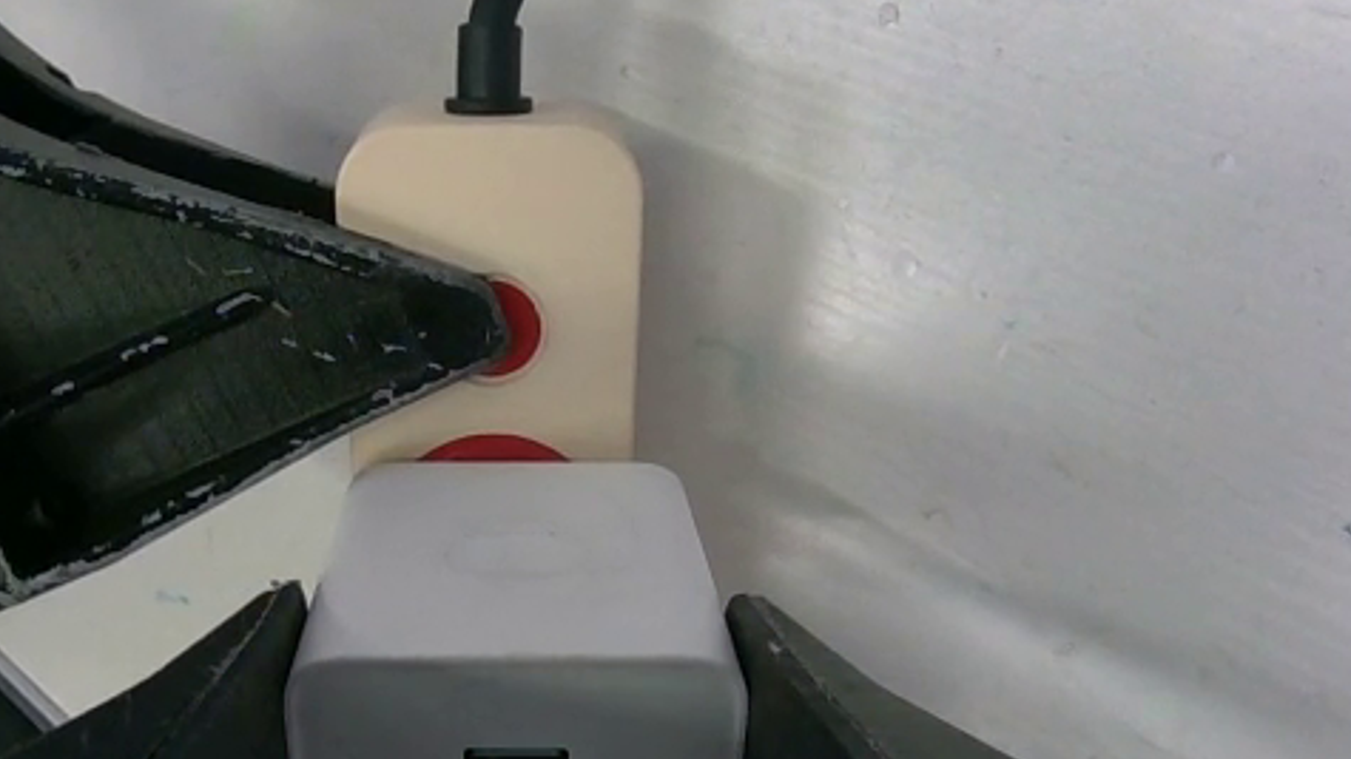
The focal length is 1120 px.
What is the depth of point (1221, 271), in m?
0.156
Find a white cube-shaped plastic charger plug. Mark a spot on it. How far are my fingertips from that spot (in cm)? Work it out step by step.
Where the fingertips would meet: at (518, 621), depth ≈ 14.9 cm
White cube-shaped plastic charger plug: at (516, 695), depth ≈ 12.9 cm
Ahead = object depth - fingertip depth = 12.9 - 14.9 = -2.0 cm
Right of the fingertips ≈ 0.0 cm
Down from the fingertips ≈ 0.6 cm
Distance = sqrt(ahead^2 + right^2 + down^2) = sqrt((-2.0)^2 + 0.0^2 + 0.6^2) = 2.1 cm
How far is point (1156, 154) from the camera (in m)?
0.156
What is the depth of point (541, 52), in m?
0.210
